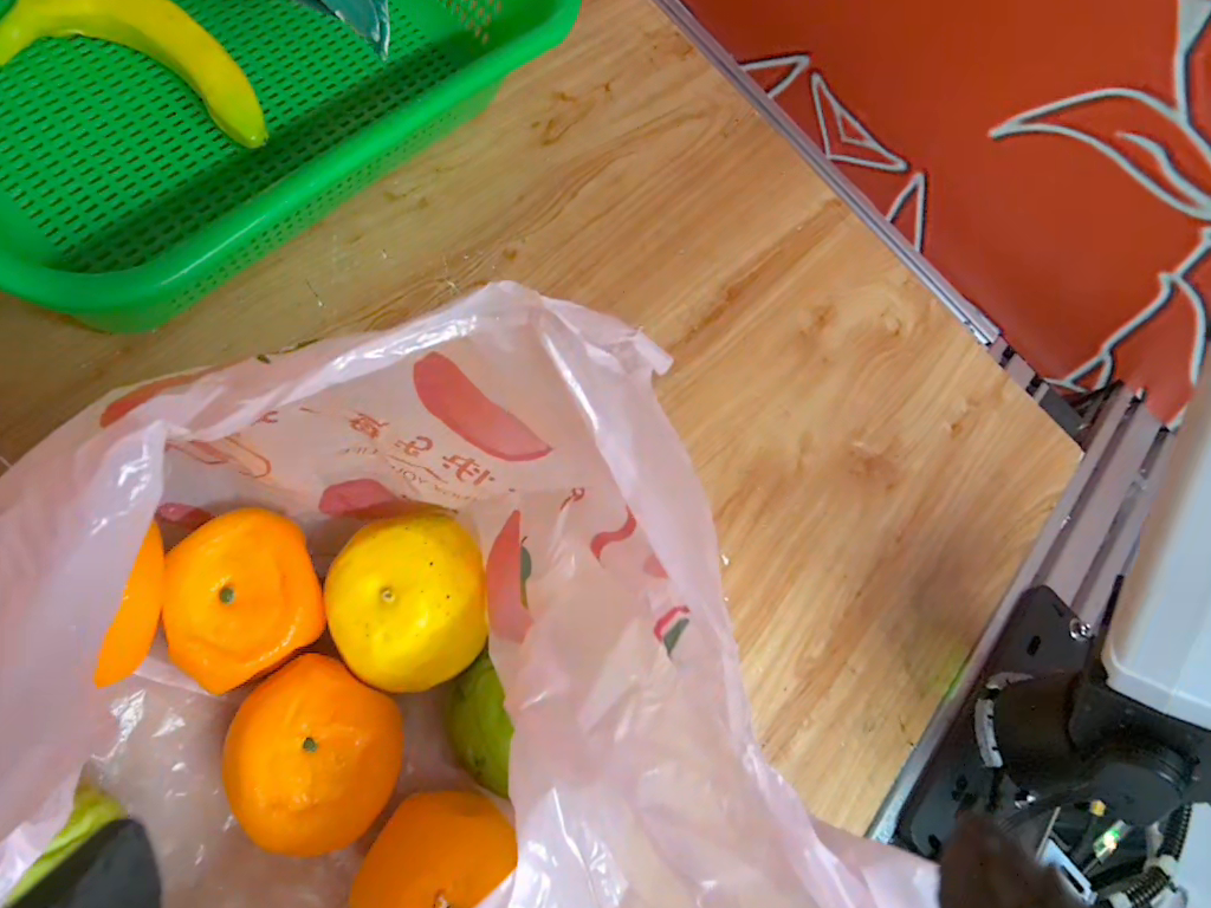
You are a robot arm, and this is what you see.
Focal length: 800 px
1. How broad is the orange at (316, 739)?
around 72 millimetres
2. which is deeper the orange at (316, 739) or the green basket
the green basket
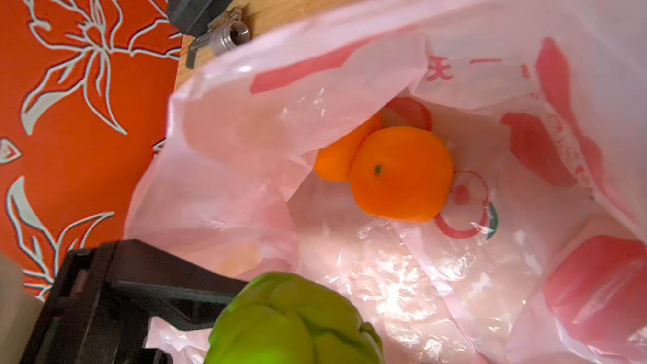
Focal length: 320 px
3. How broad is the round orange at (402, 173)?
around 72 millimetres
